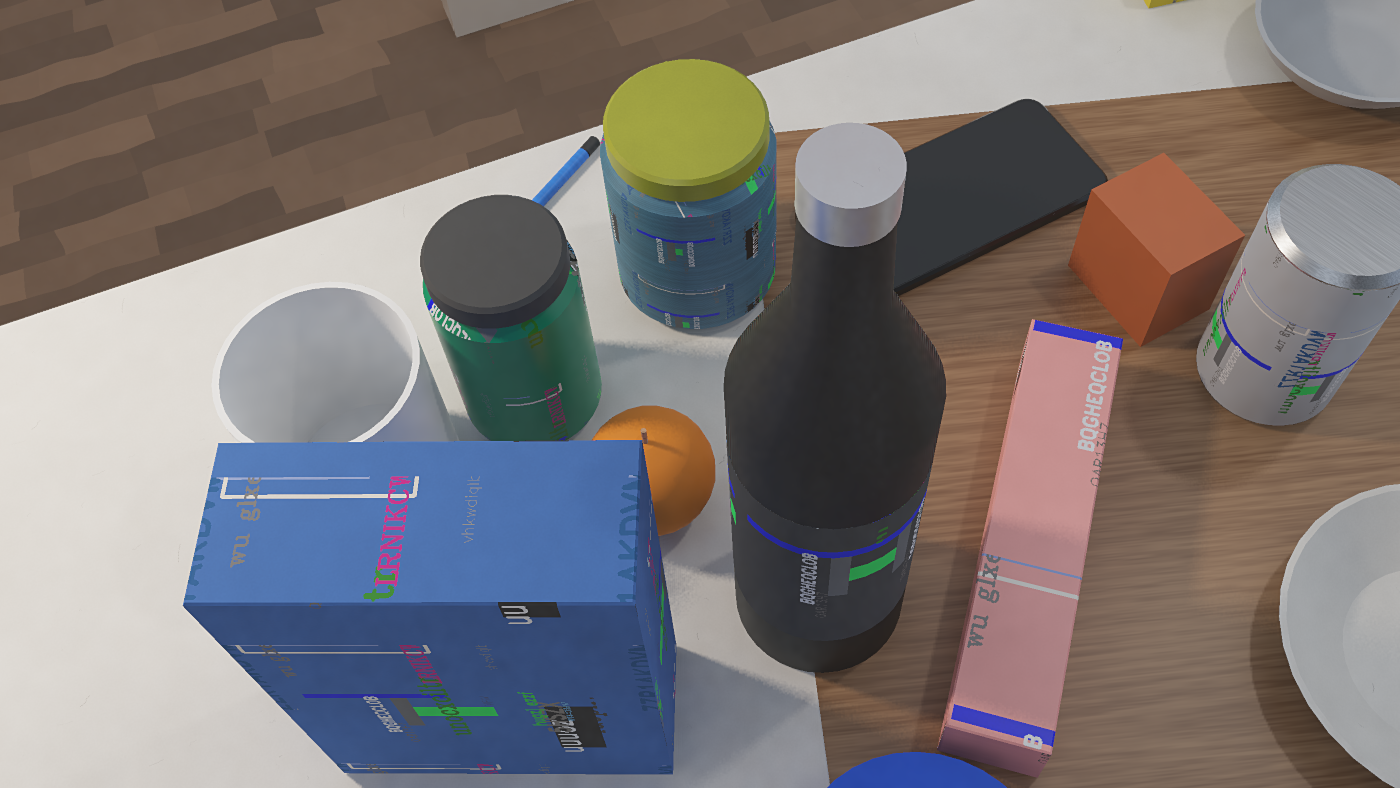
In this image, which is closer: the phone at (987, 189) or the bottle at (832, 419)? the bottle
Distance of the bottle at (832, 419) relative to point (625, 56)? In meters, please. 1.706 metres
Would you say the block at (1153, 248) or the box at (447, 601) is farther from the camera? the block
Which one is deeper in the image, point (66, 83) or point (519, 215)? point (66, 83)
Please report the distance between the lens and point (283, 315). In meters, please. 0.613 metres
